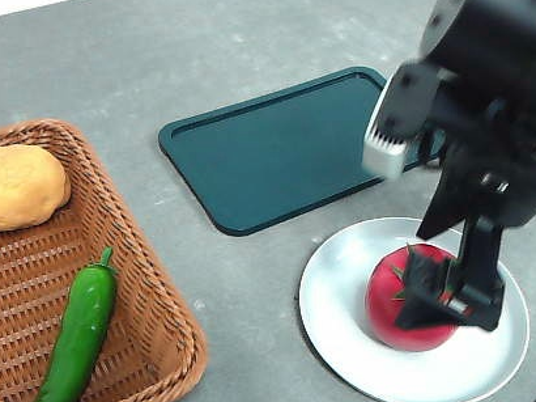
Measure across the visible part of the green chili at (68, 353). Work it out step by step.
True size: about 3.0 cm
Edge pixels: (54, 346), (94, 365)
Size in pixels = sqrt((94 - 54)^2 + (365 - 346)^2) = 44 px
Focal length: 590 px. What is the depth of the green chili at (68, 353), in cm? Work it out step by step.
Distance from the camera = focal length * true size / size in pixels = 590 * 3.0 / 44 = 40.2 cm
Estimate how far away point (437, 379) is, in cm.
45.6
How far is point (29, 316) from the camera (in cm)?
45.4
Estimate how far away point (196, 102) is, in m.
0.639
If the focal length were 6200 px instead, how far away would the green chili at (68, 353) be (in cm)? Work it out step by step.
Distance from the camera = focal length * true size / size in pixels = 6200 * 3.0 / 44 = 422.7 cm
